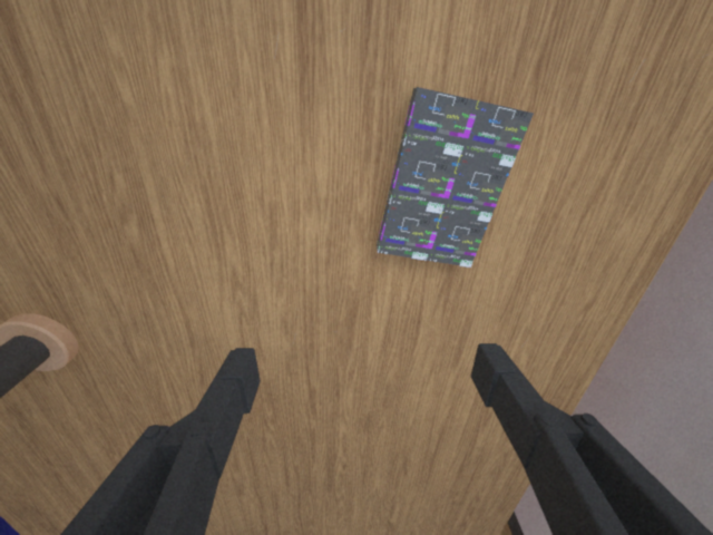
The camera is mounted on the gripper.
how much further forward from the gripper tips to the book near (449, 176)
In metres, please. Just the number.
0.206
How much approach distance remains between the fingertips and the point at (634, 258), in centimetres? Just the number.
22.8
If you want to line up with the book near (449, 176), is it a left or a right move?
right
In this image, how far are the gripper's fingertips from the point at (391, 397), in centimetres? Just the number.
39.5
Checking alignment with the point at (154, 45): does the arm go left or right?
left
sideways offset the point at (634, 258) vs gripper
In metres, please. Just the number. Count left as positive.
-0.367
